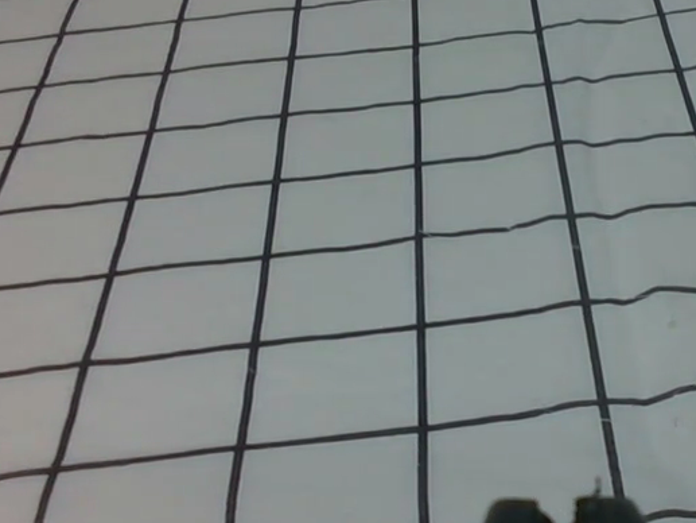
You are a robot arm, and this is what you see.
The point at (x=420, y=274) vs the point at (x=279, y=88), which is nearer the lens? point at (x=420, y=274)
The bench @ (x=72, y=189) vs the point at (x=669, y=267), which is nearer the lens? point at (x=669, y=267)
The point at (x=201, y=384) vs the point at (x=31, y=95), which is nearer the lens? point at (x=201, y=384)
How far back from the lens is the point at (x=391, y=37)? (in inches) 22.0
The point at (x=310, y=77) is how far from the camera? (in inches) 21.4
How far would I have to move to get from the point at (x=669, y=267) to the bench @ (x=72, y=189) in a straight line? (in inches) 9.5
